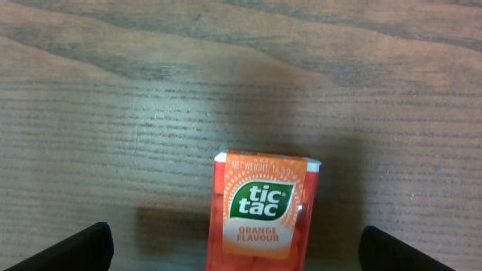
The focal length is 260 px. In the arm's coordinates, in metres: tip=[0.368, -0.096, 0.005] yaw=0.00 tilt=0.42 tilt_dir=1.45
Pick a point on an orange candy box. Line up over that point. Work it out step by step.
Orange candy box: pixel (261, 222)
Where the gripper would land: (230, 242)
Error right in the image ≈ 0.011 m
Error up in the image ≈ 0.008 m
Image right, in the arm's axes = (cos(yaw), sin(yaw)) = (cos(0.00), sin(0.00)) = (1.000, 0.000)
Image up, in the arm's axes = (-sin(yaw), cos(yaw)) = (0.000, 1.000)
Move = error right · image right + error up · image up = 0.011 · (1.000, 0.000) + 0.008 · (0.000, 1.000) = (0.011, 0.008) m
Goal = tip + move = (0.368, -0.096) + (0.011, 0.008) = (0.379, -0.088) m
Length of the move = √(0.011² + 0.008²) = 0.014 m
Lined up before the move (within 0.02 m)? 0.014 < 0.02, so yes
